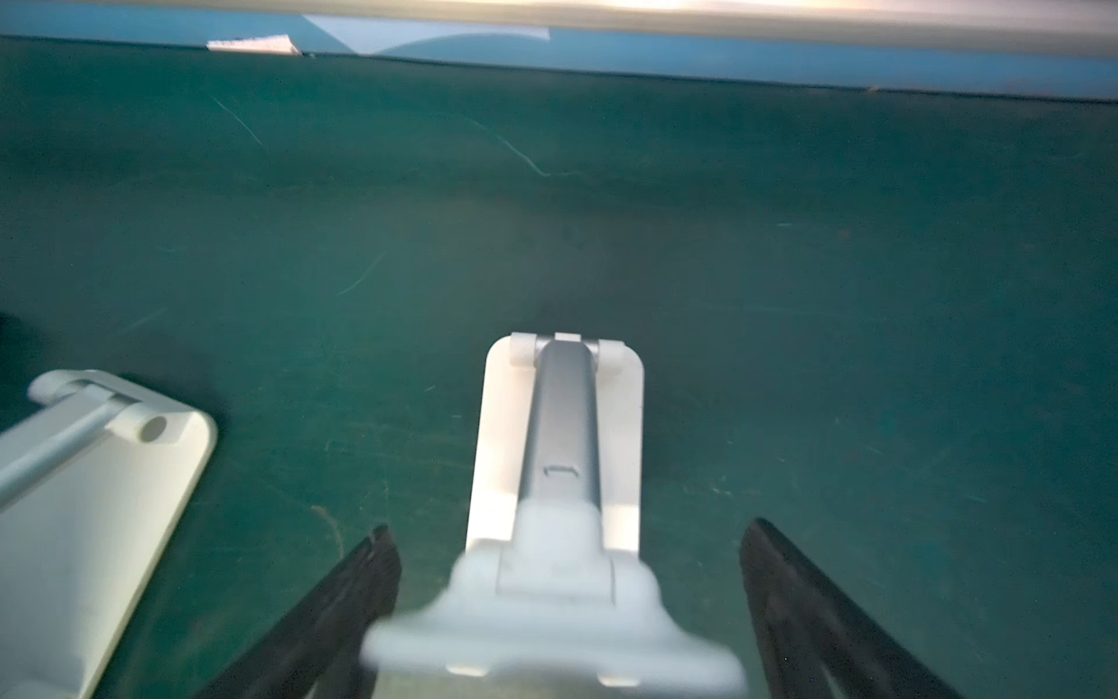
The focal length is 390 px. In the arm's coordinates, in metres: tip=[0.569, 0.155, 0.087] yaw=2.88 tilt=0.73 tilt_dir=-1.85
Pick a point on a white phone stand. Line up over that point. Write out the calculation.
White phone stand: at (559, 424)
Where the gripper would land: (556, 548)
Error right in the image ≈ 0.002 m
Error up in the image ≈ 0.028 m
Image right, in the arm's axes = (cos(yaw), sin(yaw)) = (cos(2.88), sin(2.88)) = (-0.966, 0.259)
Image up, in the arm's axes = (-sin(yaw), cos(yaw)) = (-0.259, -0.966)
Move = error right × image right + error up × image up = 0.002 × (-0.966, 0.259) + 0.028 × (-0.259, -0.966) = (-0.009, -0.027) m
New position = tip + move = (0.569, 0.155) + (-0.009, -0.027) = (0.560, 0.128) m
Length of the move = √((-0.009)² + (-0.027)²) = 0.028 m
Lined up to begin with (within 0.02 m)? 0.028 ≥ 0.02, so no
